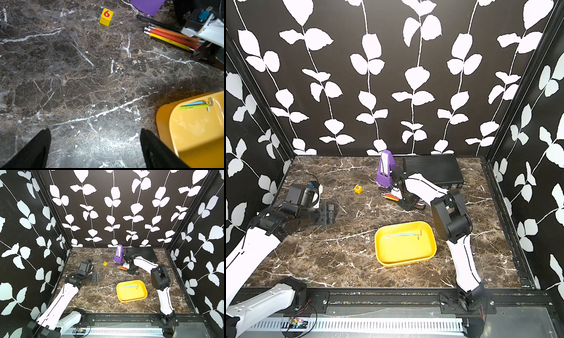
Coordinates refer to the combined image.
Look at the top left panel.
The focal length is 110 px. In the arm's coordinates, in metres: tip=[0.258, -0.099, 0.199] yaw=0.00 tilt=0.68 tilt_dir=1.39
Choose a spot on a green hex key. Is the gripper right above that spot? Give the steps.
Green hex key: pixel (192, 107)
Where the gripper would land: (87, 110)
Error right in the image ≈ 0.299 m
Error up in the image ≈ 0.003 m
Image right, in the arm's axes = (cos(yaw), sin(yaw)) = (cos(0.00), sin(0.00)) = (1.000, 0.000)
Image up, in the arm's axes = (-sin(yaw), cos(yaw)) = (0.000, 1.000)
Move = error right × image right + error up × image up = 0.299 × (1.000, 0.000) + 0.003 × (0.000, 1.000) = (0.299, 0.003) m
Goal = tip + move = (0.258, -0.099) + (0.299, 0.003) = (0.557, -0.096) m
Length of the move = √(0.299² + 0.003²) = 0.299 m
Lined up (within 0.02 m)? 0.299 ≥ 0.02, so no
